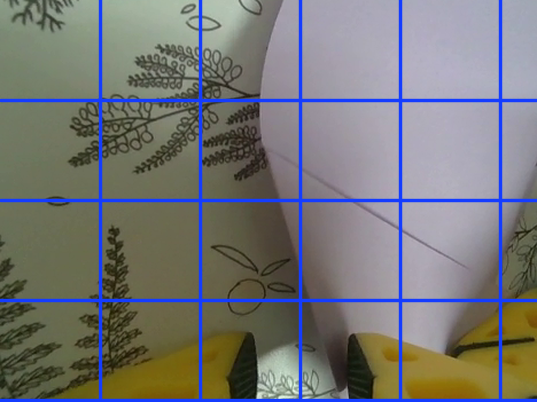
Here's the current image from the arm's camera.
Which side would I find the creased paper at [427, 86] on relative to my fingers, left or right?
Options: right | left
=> right
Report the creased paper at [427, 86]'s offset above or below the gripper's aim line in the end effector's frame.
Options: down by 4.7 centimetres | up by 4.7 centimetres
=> up by 4.7 centimetres
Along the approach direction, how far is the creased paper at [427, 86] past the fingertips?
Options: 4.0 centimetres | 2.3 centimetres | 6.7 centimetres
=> 4.0 centimetres
